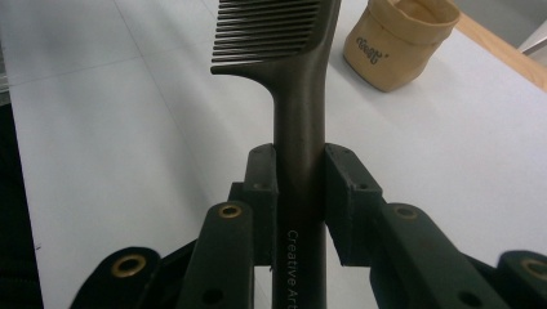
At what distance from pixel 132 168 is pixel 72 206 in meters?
0.044

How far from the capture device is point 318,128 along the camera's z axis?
0.291ft

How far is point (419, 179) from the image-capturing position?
23.5 cm

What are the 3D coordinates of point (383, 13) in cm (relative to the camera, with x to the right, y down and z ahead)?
(9.6, -12.3, 24.2)

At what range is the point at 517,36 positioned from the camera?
129.7cm

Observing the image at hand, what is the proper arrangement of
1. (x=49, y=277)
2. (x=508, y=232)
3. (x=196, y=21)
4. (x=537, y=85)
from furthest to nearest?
(x=537, y=85), (x=196, y=21), (x=508, y=232), (x=49, y=277)

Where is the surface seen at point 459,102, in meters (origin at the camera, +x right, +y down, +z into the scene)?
(0.200, -0.056, 0.298)

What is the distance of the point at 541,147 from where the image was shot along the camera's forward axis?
275 millimetres

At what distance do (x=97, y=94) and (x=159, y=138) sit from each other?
73 millimetres

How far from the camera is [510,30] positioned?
1307mm

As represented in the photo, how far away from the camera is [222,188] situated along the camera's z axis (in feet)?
0.680

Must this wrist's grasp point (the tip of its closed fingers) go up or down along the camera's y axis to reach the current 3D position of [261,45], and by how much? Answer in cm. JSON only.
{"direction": "up", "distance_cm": 4.3}

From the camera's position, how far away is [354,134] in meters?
0.254

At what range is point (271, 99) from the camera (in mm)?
264

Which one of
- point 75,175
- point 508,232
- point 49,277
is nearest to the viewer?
point 49,277

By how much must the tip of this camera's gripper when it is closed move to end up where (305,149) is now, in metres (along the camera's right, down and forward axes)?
(0.001, -0.008, -0.027)

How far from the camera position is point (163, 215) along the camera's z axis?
7.52 inches

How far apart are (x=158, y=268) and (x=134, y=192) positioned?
15.7cm

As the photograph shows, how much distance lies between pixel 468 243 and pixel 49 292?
0.279 m

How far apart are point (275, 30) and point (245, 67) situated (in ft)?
0.052

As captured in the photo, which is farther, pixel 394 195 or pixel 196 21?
pixel 196 21

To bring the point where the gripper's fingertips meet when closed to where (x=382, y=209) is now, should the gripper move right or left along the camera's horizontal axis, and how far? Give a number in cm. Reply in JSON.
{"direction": "right", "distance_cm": 1.8}

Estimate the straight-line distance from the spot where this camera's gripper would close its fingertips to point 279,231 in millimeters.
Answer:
33

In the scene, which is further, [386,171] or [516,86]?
[516,86]

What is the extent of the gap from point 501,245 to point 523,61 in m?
0.330

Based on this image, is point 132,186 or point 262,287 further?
point 132,186

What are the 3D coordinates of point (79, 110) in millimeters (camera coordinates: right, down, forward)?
(-159, -36, 229)
